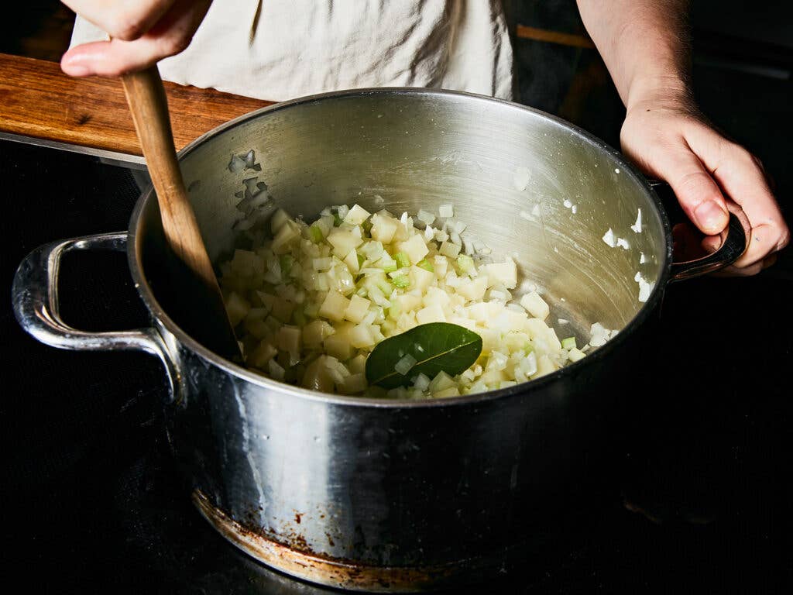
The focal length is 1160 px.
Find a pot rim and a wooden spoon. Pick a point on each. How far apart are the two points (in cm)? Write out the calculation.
Pot rim: pixel (372, 400), depth ≈ 44.6 cm
Wooden spoon: pixel (178, 221), depth ≈ 52.6 cm
Difference in the image plane ≈ 11.6 cm
Depth difference = 52.6 - 44.6 = 8.0 cm
Distance = sqrt(difference in the image plane^2 + depth difference^2) = sqrt(11.6^2 + 8.0^2) = 14.1 cm
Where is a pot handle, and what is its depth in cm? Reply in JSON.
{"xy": [47, 304], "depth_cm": 51.0}
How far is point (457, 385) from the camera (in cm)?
59.0
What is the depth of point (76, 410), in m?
0.59
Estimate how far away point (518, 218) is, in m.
0.68
